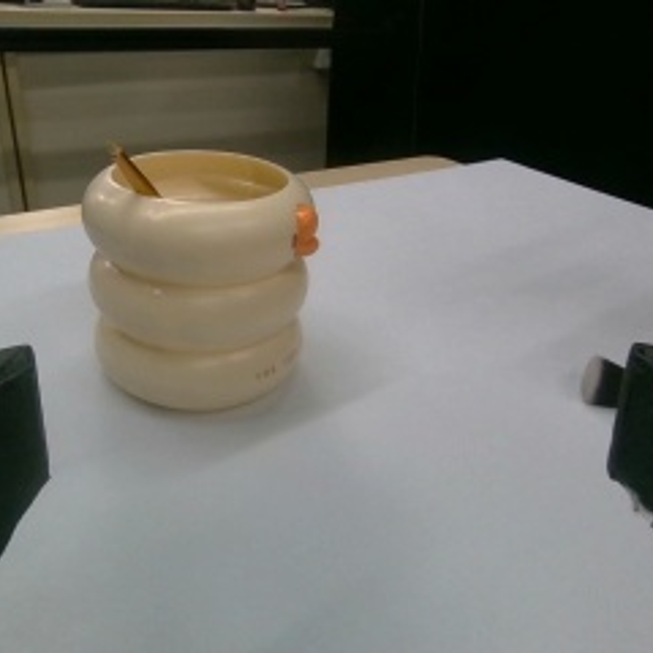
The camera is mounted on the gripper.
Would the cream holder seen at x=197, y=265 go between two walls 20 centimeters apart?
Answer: yes
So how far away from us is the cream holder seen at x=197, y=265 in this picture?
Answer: 23.0 centimeters
